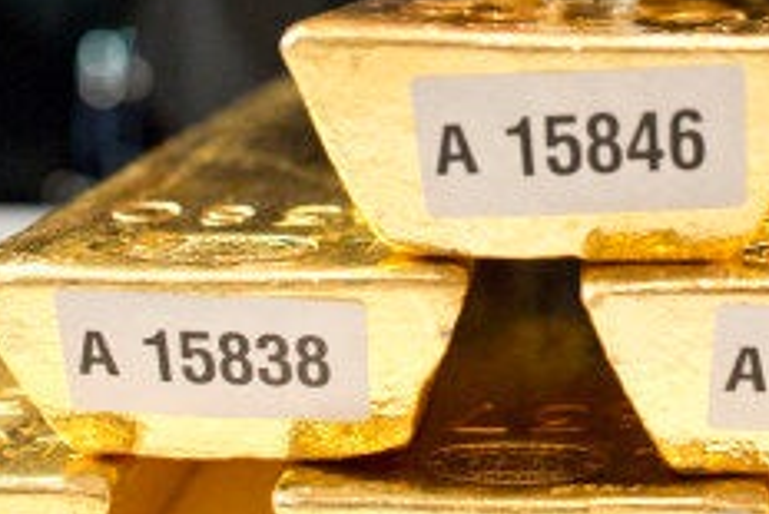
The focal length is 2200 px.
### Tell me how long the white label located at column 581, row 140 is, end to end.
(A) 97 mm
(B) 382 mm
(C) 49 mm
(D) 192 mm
C

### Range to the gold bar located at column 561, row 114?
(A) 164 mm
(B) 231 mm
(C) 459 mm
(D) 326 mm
D

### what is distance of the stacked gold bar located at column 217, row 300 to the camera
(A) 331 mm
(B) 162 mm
A

